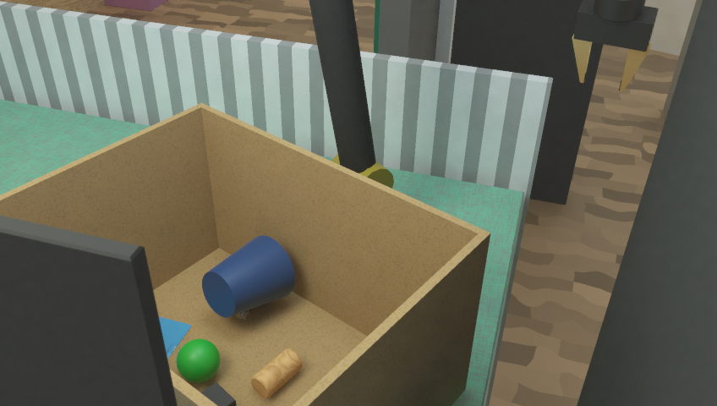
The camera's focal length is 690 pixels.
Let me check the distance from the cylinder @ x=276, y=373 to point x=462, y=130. 51.0 cm
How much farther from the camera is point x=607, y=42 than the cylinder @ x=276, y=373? 34.4 cm
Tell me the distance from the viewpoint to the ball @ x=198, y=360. 74.0 cm
